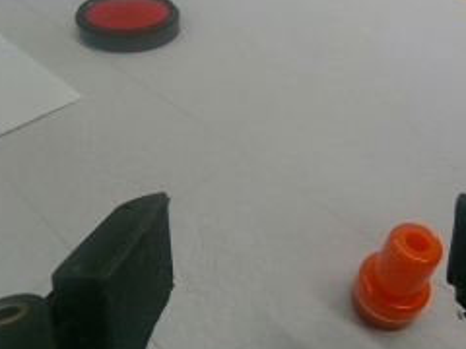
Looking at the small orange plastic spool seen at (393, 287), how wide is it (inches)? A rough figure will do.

1 in

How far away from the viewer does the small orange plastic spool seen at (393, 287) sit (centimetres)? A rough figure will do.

14 cm

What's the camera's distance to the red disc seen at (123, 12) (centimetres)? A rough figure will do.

29 cm

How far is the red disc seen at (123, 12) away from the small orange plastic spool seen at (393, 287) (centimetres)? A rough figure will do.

26 cm

